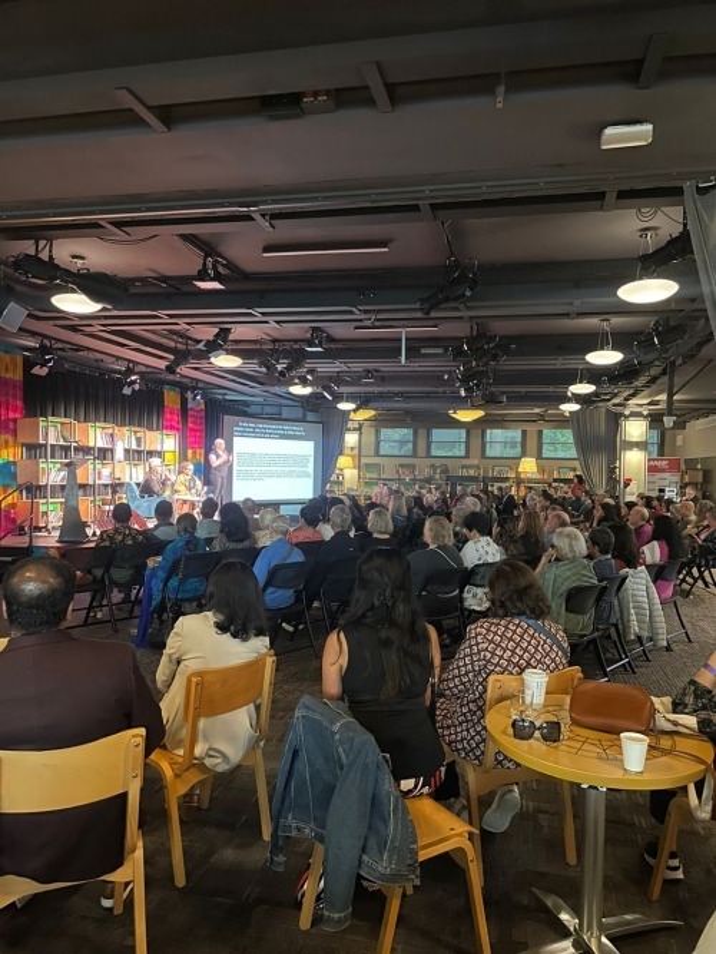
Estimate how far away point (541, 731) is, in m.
2.268
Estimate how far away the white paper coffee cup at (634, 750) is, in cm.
200.6
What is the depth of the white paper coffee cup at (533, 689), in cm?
253.1
